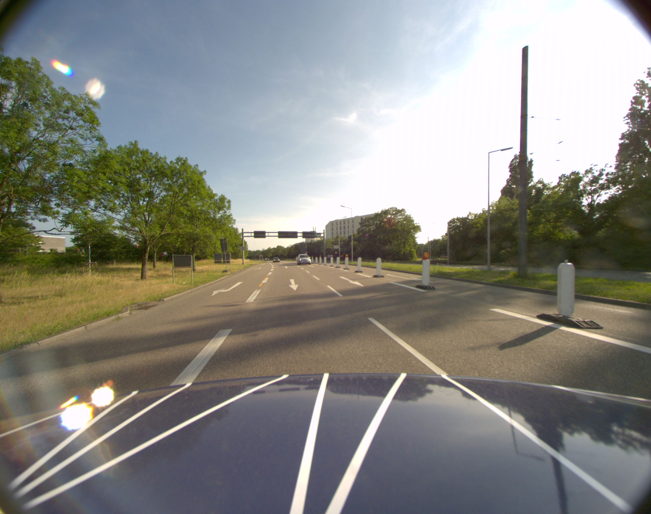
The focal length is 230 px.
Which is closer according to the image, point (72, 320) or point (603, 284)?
point (72, 320)

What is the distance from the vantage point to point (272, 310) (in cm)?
716

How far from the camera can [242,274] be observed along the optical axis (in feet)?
73.4

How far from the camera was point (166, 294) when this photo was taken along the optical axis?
10187 millimetres

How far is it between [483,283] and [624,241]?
23.1 m

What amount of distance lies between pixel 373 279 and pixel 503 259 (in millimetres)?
28257

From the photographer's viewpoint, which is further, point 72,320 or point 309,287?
point 309,287

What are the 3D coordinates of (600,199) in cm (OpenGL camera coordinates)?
(3159, 693, -2642)

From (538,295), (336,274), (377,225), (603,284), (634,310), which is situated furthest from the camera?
(377,225)

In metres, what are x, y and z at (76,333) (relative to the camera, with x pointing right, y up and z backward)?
(-5.74, -1.69, -5.24)

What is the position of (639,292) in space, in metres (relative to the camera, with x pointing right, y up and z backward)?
(9.69, -1.02, -7.09)

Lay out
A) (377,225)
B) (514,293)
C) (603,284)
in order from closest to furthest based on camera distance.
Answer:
1. (514,293)
2. (603,284)
3. (377,225)

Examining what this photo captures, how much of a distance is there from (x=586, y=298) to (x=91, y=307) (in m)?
15.3

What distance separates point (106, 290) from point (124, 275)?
29.9 ft

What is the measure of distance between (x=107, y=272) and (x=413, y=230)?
164 ft

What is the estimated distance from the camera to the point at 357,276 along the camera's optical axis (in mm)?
16261

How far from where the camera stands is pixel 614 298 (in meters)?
6.32

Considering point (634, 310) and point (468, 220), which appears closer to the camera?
point (634, 310)

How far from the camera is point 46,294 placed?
33.6 ft

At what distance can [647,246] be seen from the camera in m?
19.6

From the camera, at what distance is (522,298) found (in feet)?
24.4

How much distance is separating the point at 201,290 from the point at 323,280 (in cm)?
692

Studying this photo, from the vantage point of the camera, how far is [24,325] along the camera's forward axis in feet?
19.1
